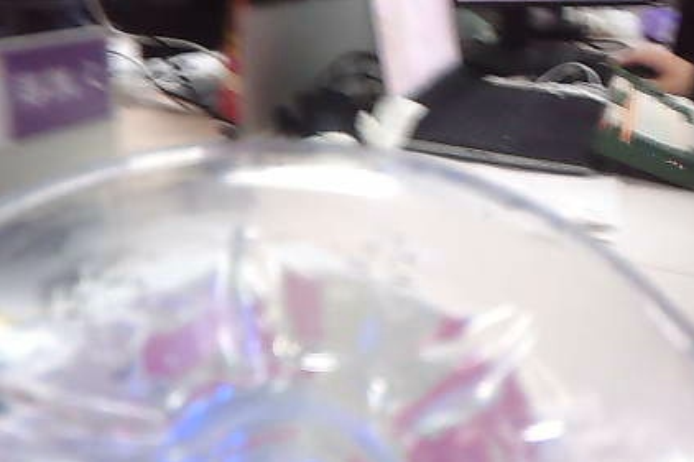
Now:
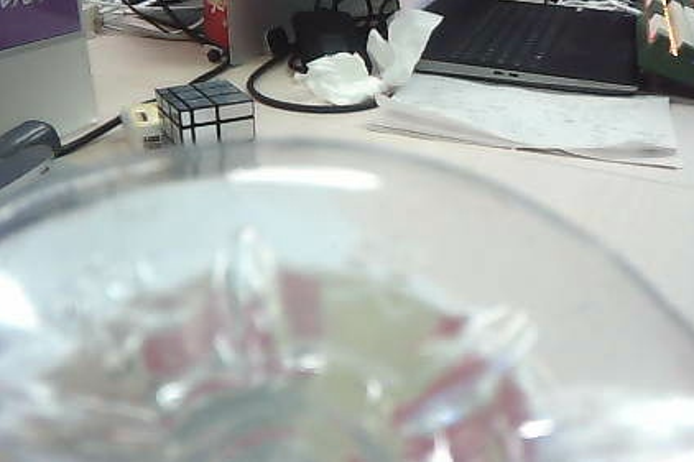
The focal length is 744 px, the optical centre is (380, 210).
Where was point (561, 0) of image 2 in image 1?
[539, 83]
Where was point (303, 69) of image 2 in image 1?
[301, 145]
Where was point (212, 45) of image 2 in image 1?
[223, 120]
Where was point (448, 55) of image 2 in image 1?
[427, 134]
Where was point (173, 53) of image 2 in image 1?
[189, 126]
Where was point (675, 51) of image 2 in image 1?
[625, 139]
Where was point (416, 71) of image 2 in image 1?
[398, 148]
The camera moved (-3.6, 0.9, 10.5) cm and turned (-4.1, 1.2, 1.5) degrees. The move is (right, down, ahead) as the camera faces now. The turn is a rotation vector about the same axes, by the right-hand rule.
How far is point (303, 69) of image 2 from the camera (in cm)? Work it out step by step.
In image 1: (301, 145)
Lens distortion: small
Without the rotation = (301, 145) rotated by (4.1, -1.2, -1.5) degrees = (282, 93)
Parallax in y = 93 - 69 = 24 px
Pixels from centre = 93 - 210 = -117 px
Depth = (focal length · move down - pixels from centre · move ahead) / parallax = (744 · 0.9 - (-117) · 10.5) / 24 = (669.6 - (-1228.5)) / 24 = 1898.1 / 24 = 79.1 cm
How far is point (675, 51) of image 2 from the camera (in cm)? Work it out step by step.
In image 1: (625, 139)
Lens distortion: small
Without the rotation = (625, 139) rotated by (4.1, -1.2, -1.5) degrees = (607, 79)
Parallax in x = 607 - 675 = -68 px
Pixels from centre = 607 - 380 = 227 px
Depth = (focal length · move right - pixels from centre · move ahead) / parallax = (744 · (-3.6) - 227 · 10.5) / (-68) = (-2678.4 - 2383.5) / (-68) = -5061.9 / (-68) = 74.4 cm
